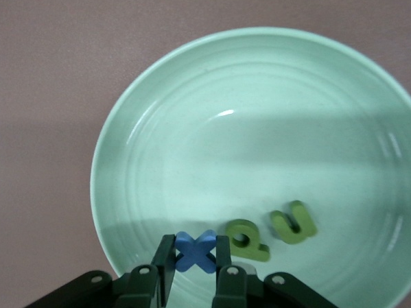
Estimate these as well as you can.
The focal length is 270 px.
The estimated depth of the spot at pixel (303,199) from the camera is 16.8 centimetres.
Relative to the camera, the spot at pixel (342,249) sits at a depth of 16.8 centimetres.
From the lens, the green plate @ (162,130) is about 17.3 centimetres away.
